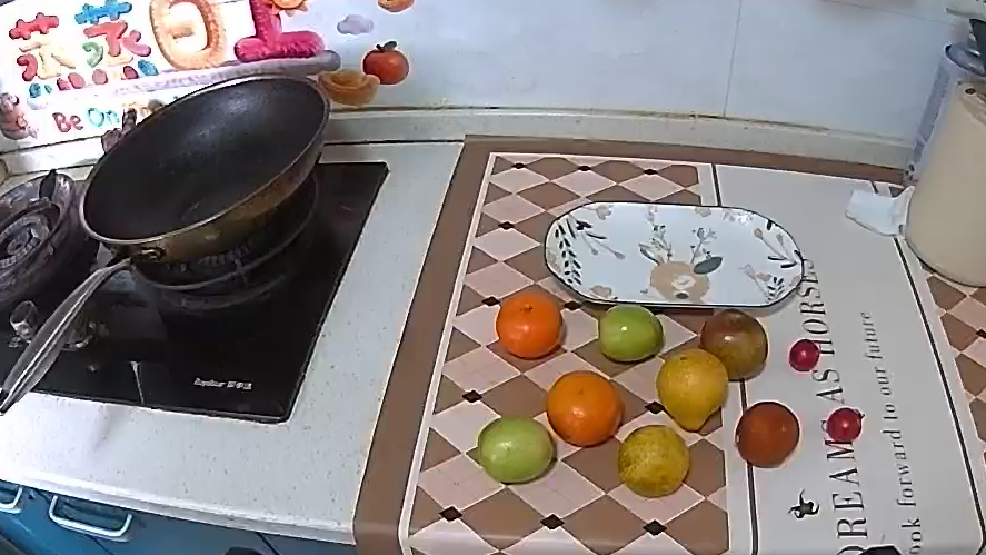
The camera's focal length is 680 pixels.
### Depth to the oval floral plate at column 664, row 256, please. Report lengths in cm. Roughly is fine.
73

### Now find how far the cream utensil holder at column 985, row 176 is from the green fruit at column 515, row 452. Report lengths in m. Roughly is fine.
0.57

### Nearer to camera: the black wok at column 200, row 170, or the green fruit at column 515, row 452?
green fruit

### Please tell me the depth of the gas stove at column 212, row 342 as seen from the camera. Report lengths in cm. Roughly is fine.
66

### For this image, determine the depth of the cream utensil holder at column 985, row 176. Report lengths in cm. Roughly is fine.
61

